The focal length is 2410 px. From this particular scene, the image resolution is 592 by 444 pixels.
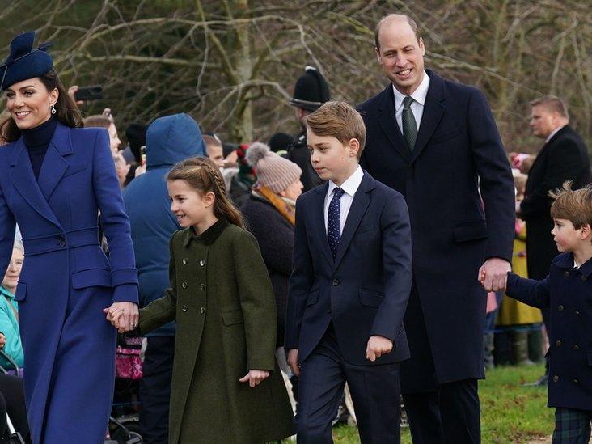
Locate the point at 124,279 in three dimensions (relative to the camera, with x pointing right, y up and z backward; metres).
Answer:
(-0.75, -0.25, -10.46)

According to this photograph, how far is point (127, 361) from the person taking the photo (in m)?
15.9

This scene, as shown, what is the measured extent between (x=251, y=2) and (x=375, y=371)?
21568 mm

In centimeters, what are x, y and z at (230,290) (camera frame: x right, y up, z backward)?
(-32, -33, -1152)

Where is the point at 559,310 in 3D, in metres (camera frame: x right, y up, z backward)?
(1.32, -0.44, -12.07)

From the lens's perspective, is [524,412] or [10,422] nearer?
[10,422]

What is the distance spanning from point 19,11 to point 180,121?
1805cm

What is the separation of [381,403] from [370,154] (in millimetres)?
1630

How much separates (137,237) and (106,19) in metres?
17.9

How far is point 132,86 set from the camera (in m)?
32.3

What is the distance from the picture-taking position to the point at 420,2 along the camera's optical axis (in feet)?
110

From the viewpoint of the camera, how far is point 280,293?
1496cm

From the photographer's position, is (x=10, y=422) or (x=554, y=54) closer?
(x=10, y=422)

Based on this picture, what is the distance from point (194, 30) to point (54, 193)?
826 inches

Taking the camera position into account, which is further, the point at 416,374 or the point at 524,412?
the point at 524,412

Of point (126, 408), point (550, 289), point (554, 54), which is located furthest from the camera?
point (554, 54)

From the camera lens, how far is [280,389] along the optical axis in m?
11.5

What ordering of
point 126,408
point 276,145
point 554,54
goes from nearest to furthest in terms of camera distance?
point 126,408 → point 276,145 → point 554,54

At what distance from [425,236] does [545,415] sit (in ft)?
21.9

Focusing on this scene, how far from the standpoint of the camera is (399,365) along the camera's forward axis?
10.8 m

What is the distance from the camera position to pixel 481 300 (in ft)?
37.4

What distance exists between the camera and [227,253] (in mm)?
11567

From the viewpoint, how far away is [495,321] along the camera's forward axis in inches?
1007
